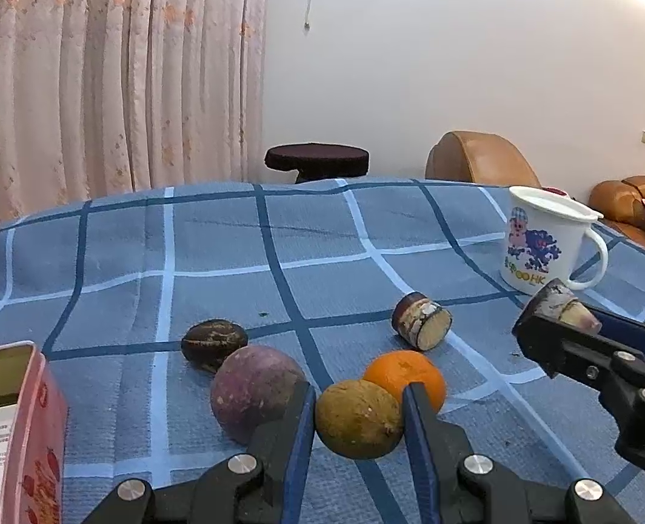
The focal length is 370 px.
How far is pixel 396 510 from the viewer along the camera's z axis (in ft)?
0.468

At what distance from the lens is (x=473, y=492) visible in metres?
0.064

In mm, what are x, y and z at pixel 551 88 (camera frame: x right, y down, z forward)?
(1521, -1243, 2007)

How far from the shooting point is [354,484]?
15.8 cm

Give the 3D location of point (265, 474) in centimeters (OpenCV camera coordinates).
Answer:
(-1.4, 4.7, 7.3)

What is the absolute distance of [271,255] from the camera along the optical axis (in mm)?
380

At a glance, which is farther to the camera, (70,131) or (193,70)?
(193,70)

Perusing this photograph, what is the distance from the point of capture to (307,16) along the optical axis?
7.166 ft

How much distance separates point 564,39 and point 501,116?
794 millimetres

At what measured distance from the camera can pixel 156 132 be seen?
1479 mm

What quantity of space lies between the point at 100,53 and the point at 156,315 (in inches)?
51.18

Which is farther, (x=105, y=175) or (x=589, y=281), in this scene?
(x=105, y=175)

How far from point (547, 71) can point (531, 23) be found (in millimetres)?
370

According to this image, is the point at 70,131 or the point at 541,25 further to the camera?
the point at 541,25

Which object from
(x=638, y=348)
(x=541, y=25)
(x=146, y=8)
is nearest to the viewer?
(x=638, y=348)

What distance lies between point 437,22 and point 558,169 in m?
1.328

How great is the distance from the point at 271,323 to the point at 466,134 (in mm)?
1488

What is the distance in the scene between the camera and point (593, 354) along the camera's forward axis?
102 millimetres

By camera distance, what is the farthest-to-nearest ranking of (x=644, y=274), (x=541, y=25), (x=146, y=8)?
(x=541, y=25) > (x=146, y=8) > (x=644, y=274)

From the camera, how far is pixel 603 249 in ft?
0.937

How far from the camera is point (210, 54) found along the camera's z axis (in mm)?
1795

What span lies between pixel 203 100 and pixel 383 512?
2.140m

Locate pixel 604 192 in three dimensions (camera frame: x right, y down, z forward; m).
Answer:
(1.885, -0.526, 1.975)
